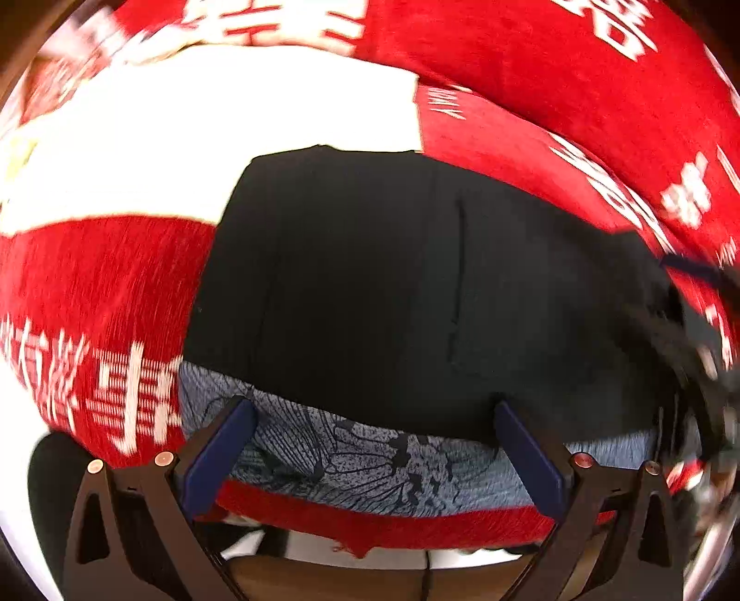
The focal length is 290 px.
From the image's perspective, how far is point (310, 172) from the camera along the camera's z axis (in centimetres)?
14.0

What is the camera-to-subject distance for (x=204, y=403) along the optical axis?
0.105 m

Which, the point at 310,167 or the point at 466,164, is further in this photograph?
the point at 466,164

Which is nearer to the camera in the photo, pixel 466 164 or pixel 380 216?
pixel 380 216

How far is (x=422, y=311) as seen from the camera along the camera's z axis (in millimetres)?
121

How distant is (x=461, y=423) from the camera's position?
0.109 meters

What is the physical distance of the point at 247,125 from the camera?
0.642 ft

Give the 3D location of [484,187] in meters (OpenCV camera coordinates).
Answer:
(0.067, -0.075, 0.148)

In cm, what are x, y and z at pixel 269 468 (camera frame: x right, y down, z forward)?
(-4.4, 6.6, 10.5)

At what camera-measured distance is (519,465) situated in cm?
8.0

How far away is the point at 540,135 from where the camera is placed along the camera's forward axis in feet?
1.050

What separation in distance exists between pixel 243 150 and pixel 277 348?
0.173m

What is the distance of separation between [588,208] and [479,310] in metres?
0.263

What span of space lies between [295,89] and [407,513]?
1.224ft

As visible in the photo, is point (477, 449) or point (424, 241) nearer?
point (477, 449)

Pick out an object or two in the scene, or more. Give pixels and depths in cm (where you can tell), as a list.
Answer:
- black pants (416, 296): 12.3 cm
- red cover (93, 287)

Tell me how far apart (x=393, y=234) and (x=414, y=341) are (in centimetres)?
5.1

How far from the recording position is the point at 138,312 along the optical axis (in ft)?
0.413
